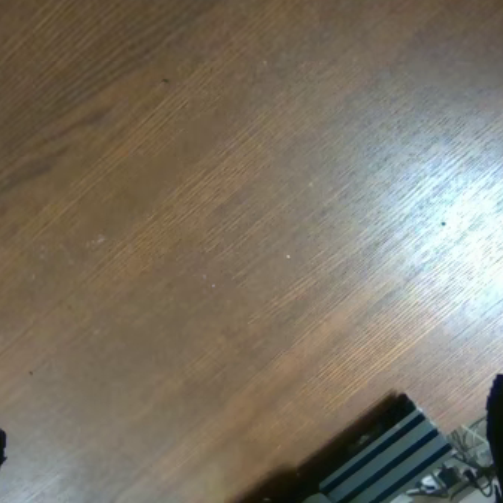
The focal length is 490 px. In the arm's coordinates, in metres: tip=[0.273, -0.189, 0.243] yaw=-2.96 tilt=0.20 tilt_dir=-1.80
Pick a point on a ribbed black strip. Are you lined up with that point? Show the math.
Ribbed black strip: pixel (354, 467)
Going straight down, the gripper lands at: (192, 194)
Offset right in the image ≈ 0.129 m
Offset up in the image ≈ -0.225 m
Image right, in the arm's axes = (cos(yaw), sin(yaw)) = (cos(-2.96), sin(-2.96)) = (-0.984, -0.181)
Image up, in the arm's axes = (-sin(yaw), cos(yaw)) = (0.181, -0.984)
Move = offset right * image right + offset up * image up = 0.129 * (-0.984, -0.181) + (-0.225) * (0.181, -0.984) = (-0.168, 0.198) m
Goal = tip + move = (0.273, -0.189) + (-0.168, 0.198) = (0.105, 0.009) m
Length of the move = sqrt((-0.168)^2 + 0.198^2) = 0.260 m
Lined up (within 0.02 m)? 0.260 >= 0.02, so no
